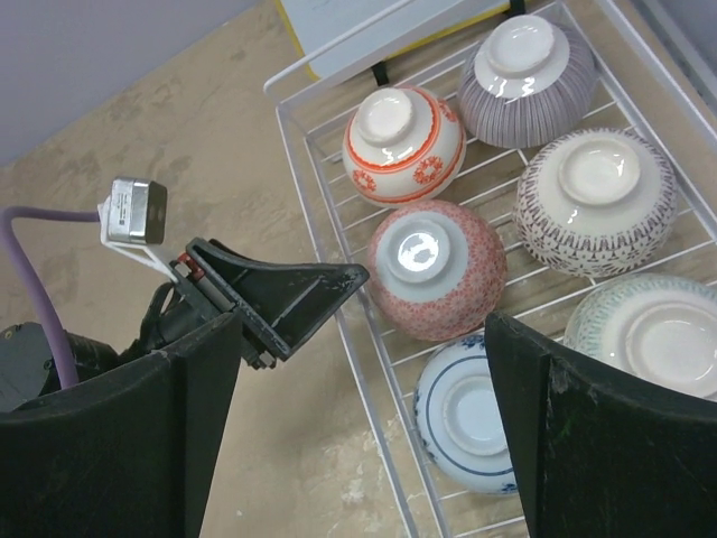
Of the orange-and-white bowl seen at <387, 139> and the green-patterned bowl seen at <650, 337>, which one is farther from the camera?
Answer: the orange-and-white bowl
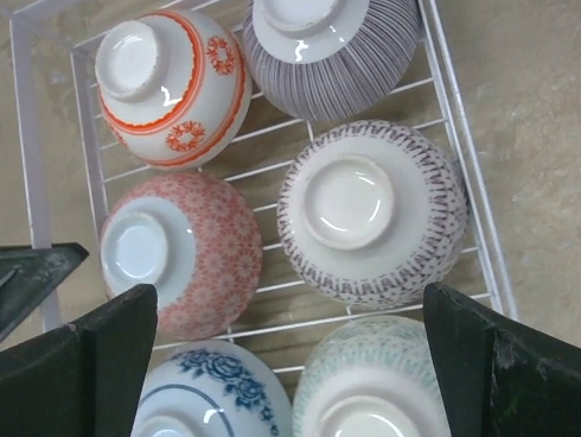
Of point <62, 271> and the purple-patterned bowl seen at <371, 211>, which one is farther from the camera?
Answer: point <62, 271>
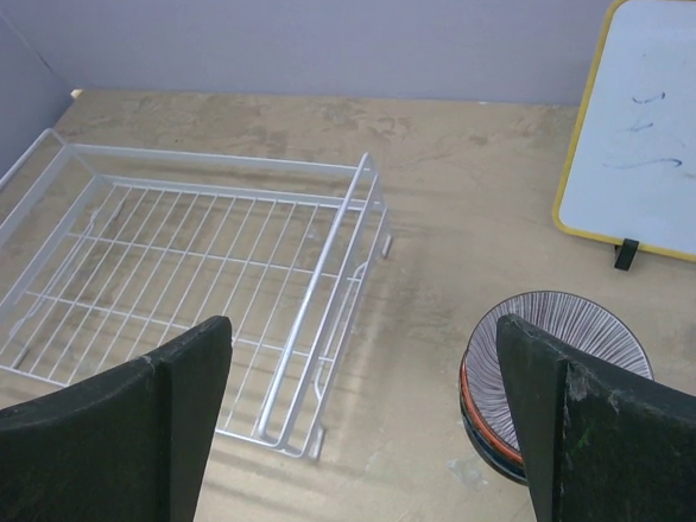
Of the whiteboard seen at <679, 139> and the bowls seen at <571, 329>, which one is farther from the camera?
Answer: the whiteboard
